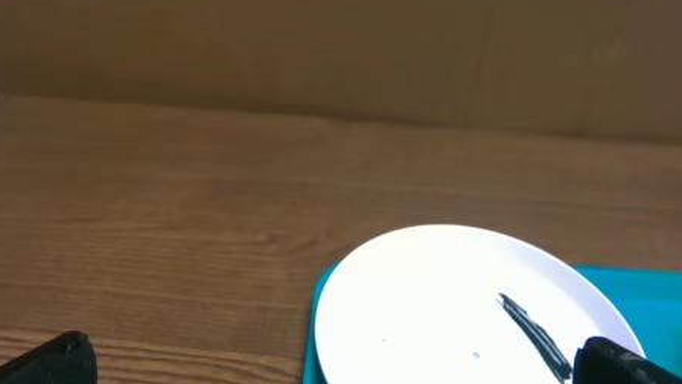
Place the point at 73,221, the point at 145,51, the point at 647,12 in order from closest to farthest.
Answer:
the point at 73,221
the point at 647,12
the point at 145,51

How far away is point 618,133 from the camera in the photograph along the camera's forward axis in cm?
60.5

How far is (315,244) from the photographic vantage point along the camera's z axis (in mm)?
400

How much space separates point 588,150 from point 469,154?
0.150 metres

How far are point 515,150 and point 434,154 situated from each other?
0.328 ft

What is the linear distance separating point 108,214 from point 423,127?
0.369 metres

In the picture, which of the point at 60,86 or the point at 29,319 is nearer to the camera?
the point at 29,319

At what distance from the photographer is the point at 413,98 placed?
1.956 feet

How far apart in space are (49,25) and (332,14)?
0.344 metres

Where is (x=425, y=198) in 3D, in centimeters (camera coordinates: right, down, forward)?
(7.9, 0.6, 46.7)

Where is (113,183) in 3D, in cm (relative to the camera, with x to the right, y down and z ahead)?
(-21.3, -0.8, 46.0)

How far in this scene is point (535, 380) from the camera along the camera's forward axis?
0.941ft

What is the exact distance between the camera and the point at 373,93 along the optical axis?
1.956ft

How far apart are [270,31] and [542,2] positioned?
300 millimetres

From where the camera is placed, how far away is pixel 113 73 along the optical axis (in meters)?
0.615

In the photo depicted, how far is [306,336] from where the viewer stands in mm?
319

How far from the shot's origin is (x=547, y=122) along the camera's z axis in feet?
1.977

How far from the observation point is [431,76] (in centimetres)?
57.9

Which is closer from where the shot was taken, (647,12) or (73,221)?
(73,221)

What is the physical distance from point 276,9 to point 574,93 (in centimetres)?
36.0

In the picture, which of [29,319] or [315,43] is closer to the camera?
[29,319]

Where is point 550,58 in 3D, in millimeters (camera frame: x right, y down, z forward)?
(237, -151, 558)

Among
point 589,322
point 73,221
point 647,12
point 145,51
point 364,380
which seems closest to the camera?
point 364,380
